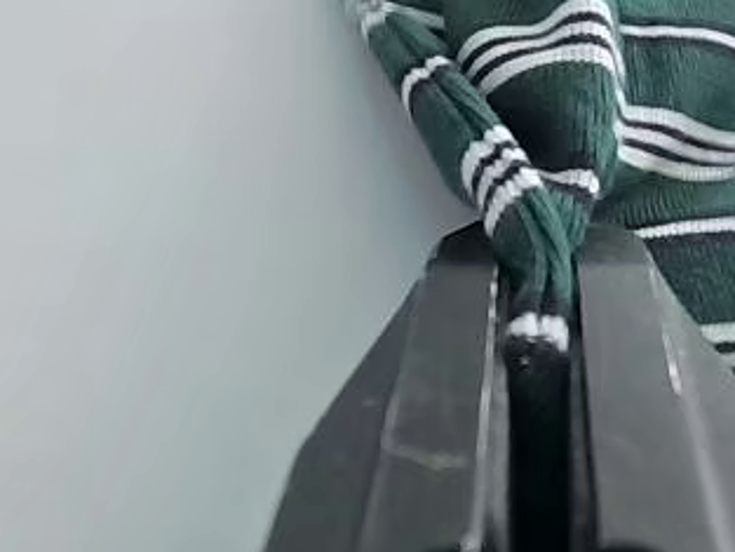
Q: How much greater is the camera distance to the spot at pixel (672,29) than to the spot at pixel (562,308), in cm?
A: My estimate is 3.9cm.
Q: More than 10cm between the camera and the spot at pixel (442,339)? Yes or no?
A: No.
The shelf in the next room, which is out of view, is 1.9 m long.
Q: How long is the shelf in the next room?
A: The shelf in the next room is 1.9 m long.
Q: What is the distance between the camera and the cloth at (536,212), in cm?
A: Approximately 7.6cm.
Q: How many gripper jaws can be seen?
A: Two
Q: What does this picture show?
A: A dark gripper is pinching a piece of green fabric with white and black stripes, over a plain pale surface.
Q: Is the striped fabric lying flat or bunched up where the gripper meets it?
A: Bunched up
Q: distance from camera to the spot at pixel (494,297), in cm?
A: Estimated at 7.1cm.
